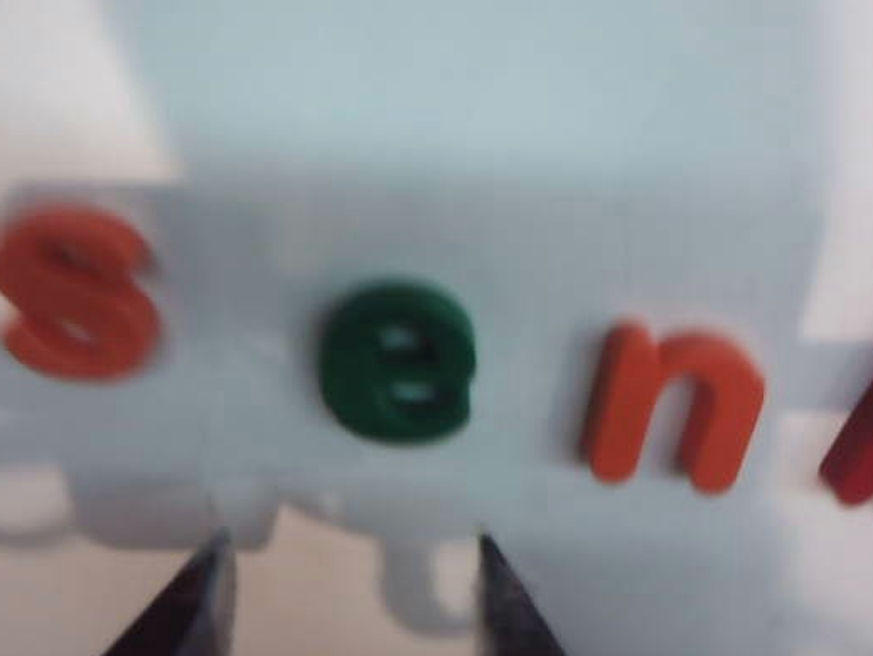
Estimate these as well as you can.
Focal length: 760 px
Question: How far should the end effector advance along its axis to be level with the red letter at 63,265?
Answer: 0.023 m.

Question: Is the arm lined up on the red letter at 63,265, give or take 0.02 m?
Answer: No.

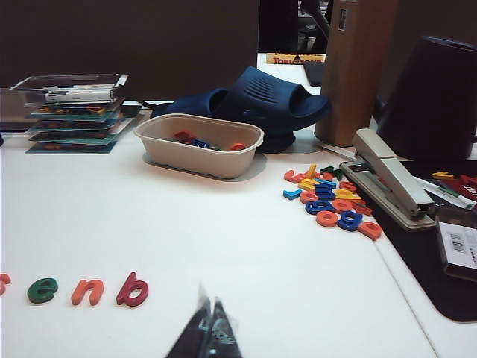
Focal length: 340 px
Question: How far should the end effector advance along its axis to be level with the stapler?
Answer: 0.313 m.

